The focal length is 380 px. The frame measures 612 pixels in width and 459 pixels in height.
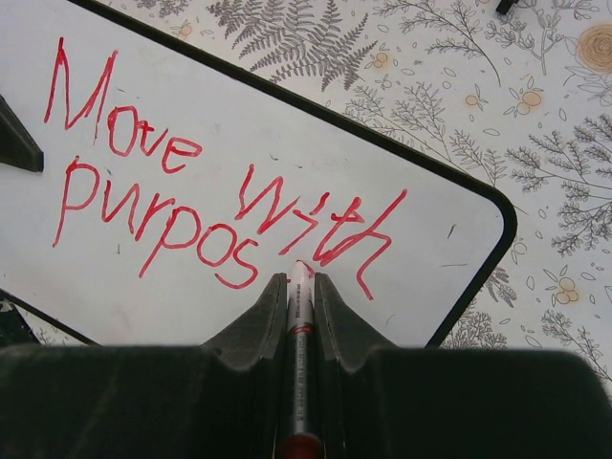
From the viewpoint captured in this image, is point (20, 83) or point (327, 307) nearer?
point (327, 307)

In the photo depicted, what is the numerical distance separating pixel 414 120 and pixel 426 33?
0.07m

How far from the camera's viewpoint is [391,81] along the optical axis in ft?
0.97

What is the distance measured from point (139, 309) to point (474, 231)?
19.9 cm

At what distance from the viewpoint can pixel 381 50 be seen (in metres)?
0.30

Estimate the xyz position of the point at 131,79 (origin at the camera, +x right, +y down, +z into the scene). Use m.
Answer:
(-0.090, -0.079, 0.192)

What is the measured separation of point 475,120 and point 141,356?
0.30 metres

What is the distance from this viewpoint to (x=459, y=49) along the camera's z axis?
0.29m

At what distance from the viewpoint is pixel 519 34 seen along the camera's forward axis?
28.6 cm

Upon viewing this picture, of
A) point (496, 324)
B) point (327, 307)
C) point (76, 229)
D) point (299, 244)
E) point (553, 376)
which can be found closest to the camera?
point (553, 376)

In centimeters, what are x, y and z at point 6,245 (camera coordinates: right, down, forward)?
(-20.1, 0.8, 24.8)

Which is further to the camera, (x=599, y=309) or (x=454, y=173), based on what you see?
(x=599, y=309)

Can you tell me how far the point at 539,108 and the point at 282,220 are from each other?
218 millimetres

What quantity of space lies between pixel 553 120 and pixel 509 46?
0.224 ft

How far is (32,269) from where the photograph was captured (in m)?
0.25

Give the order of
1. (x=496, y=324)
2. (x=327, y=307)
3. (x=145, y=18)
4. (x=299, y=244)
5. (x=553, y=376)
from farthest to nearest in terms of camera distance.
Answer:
(x=145, y=18)
(x=496, y=324)
(x=299, y=244)
(x=327, y=307)
(x=553, y=376)

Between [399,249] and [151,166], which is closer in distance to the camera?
[399,249]

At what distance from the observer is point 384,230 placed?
18.3 centimetres

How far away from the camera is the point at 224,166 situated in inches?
7.61

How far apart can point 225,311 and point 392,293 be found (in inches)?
3.79

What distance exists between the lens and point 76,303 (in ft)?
0.81

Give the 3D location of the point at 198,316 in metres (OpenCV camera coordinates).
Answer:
(-0.064, 0.049, 0.224)

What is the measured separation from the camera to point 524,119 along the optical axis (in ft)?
0.90
